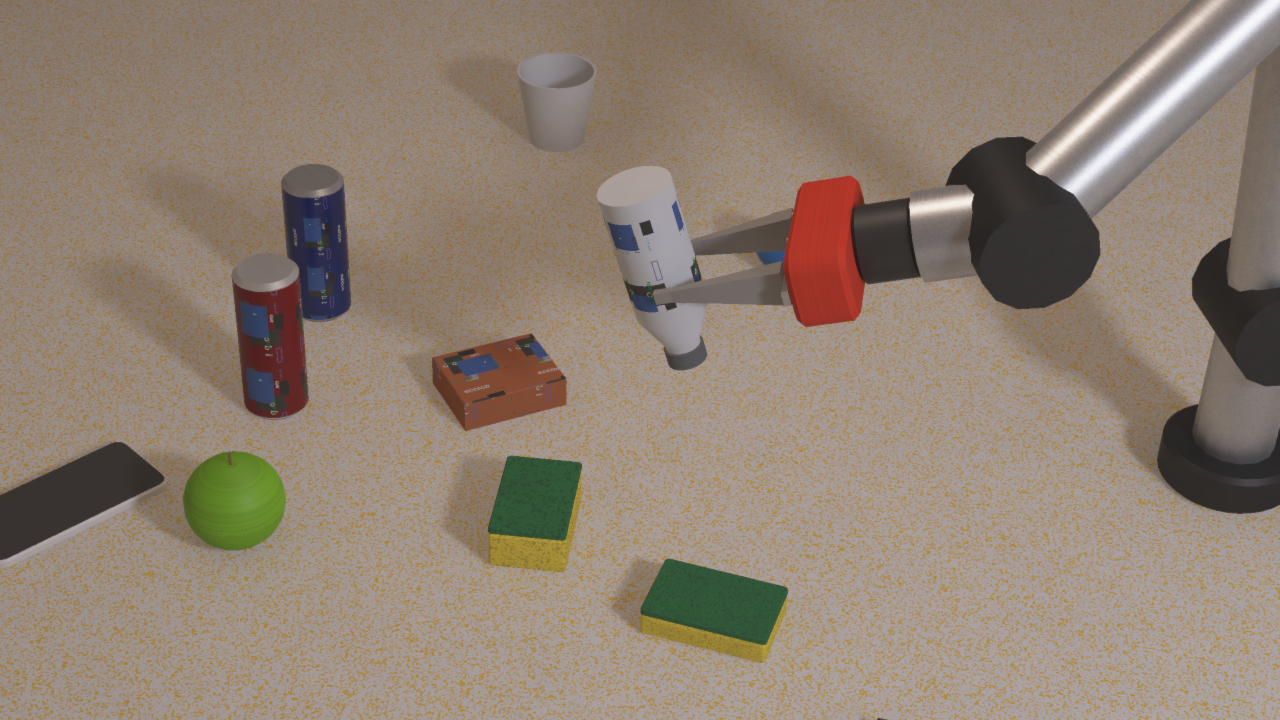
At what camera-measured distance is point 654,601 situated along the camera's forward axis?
1523 mm

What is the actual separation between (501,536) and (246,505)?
0.622ft

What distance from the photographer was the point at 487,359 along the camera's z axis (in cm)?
175.8

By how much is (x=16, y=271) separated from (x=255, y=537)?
1.575ft

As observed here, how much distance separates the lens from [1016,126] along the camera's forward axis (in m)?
2.173

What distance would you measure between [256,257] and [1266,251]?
78.1 centimetres

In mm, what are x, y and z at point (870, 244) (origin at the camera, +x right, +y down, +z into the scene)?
(158, -79, 1438)

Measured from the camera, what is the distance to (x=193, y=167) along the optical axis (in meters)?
2.056

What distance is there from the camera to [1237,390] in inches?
63.89

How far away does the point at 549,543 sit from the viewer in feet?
5.137

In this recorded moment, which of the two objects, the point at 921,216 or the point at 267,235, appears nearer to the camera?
the point at 921,216

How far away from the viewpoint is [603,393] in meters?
1.771

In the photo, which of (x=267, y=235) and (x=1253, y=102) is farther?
(x=267, y=235)

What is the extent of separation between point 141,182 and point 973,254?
0.945 metres

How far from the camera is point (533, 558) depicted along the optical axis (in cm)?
157.6

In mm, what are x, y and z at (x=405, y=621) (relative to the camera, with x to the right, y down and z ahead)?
(-171, 191, 1534)

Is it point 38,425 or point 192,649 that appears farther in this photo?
point 38,425
